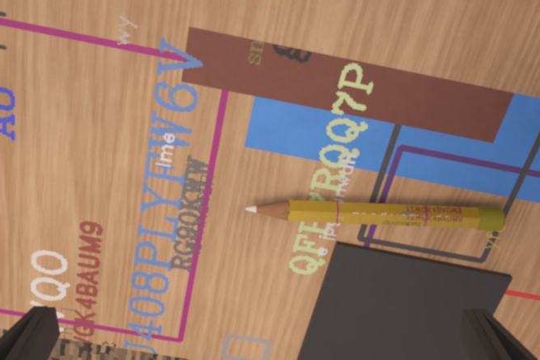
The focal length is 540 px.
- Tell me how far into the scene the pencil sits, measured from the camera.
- Close to 20.3 centimeters.
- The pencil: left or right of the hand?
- My answer: right.
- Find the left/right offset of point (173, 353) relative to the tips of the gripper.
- Maybe 3.9 centimeters left.
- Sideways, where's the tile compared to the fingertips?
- About 5.8 centimeters right, I think.
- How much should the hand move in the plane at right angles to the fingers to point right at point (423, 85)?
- Approximately 5.7 centimeters right and 3.2 centimeters up.
